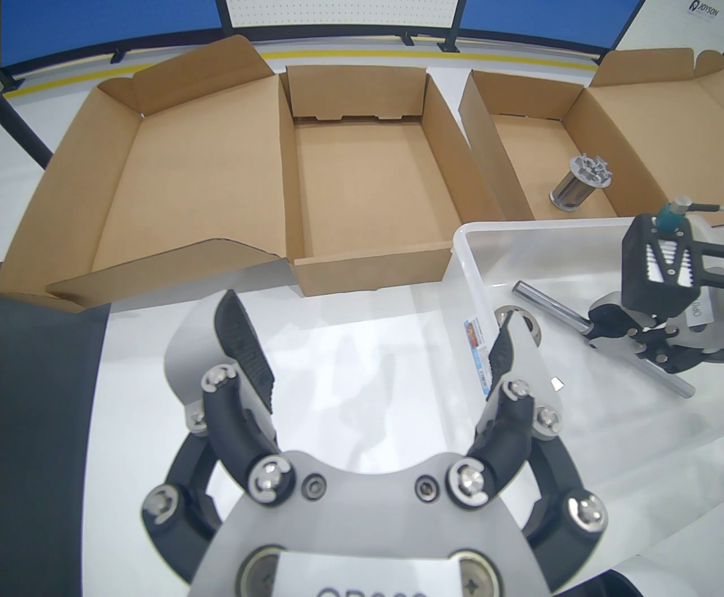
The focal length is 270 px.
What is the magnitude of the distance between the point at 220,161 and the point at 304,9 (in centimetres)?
169.9

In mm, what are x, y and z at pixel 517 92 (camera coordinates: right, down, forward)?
(265, -344, 421)

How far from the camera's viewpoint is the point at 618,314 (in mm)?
256

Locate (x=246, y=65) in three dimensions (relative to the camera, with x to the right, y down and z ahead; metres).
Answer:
(-0.138, -0.296, 0.322)

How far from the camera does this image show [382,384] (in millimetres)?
254

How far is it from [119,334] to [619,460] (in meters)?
0.505

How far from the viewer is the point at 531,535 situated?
0.064 metres

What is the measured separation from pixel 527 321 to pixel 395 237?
170 mm

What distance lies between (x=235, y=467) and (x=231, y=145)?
330mm

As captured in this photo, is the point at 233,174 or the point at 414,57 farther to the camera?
the point at 414,57

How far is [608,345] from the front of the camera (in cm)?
28.0

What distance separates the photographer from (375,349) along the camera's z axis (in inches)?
10.50

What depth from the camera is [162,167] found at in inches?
11.71

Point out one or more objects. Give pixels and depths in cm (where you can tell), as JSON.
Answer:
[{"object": "black panel", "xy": [46, 429]}, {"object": "rod", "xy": [544, 302], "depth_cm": 29.2}]

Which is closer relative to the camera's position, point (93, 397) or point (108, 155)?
point (93, 397)

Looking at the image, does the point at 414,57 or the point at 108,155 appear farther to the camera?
the point at 414,57

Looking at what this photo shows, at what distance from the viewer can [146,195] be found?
0.936 ft

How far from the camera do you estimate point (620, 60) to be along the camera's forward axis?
0.368 metres
